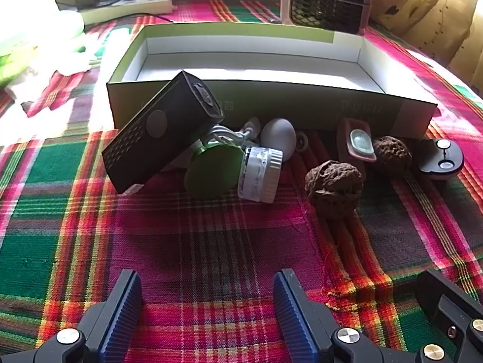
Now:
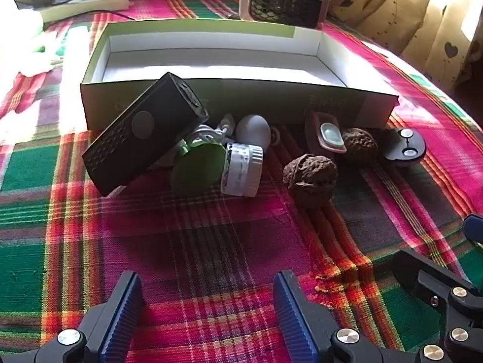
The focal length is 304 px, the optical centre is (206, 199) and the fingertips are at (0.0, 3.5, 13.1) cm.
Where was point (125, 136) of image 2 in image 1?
[140, 135]
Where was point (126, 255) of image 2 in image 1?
[134, 253]
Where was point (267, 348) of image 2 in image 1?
out of view
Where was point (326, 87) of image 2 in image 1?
[359, 92]
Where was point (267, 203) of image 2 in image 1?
[286, 210]
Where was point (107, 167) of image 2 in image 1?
[122, 164]
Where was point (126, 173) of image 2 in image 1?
[141, 171]
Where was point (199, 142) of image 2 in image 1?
[214, 143]
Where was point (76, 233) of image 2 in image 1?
[90, 228]
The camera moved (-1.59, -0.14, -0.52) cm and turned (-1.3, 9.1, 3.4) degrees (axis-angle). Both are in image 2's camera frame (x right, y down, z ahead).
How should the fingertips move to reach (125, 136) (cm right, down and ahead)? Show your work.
Same point in image 1: (140, 135)
Lens distortion: small
Corrected for the turn = (140, 135) rotated by (1.3, -9.1, -3.4) degrees = (83, 130)
Parallax in x = 83 - 125 = -42 px
Pixels from centre = 83 - 206 = -123 px
Depth = (focal length × move right - pixels from centre × move ahead) / parallax = (304 × (-1.59) - (-123) × (-0.52)) / (-42) = (-483.36 - 63.96) / (-42) = -547.32 / (-42) = 13.0 cm
Right of the camera ≈ -3.6 cm
Down from the camera ≈ -2.8 cm
From the fingertips = (right, down, depth) - fingertips = (-3.6, -2.8, 13.0) - (0.0, 3.5, 13.1) = (-3.6, -6.3, -0.1) cm
Would closing now pinch that exact spot? no
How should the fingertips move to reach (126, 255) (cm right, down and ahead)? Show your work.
Same point in image 1: (134, 253)
Lens distortion: small
Corrected for the turn = (134, 253) rotated by (1.3, -9.1, -3.4) degrees = (84, 254)
Parallax in x = 84 - 126 = -42 px
Pixels from centre = 84 - 206 = -122 px
Depth = (focal length × move right - pixels from centre × move ahead) / parallax = (304 × (-1.59) - (-122) × (-0.52)) / (-42) = (-483.36 - 63.44) / (-42) = -546.8 / (-42) = 13.0 cm
Right of the camera ≈ -3.6 cm
Down from the camera ≈ 2.5 cm
From the fingertips = (right, down, depth) - fingertips = (-3.6, 2.5, 13.0) - (0.0, 3.5, 13.1) = (-3.6, -1.0, -0.1) cm
Would closing now pinch that exact spot? maybe
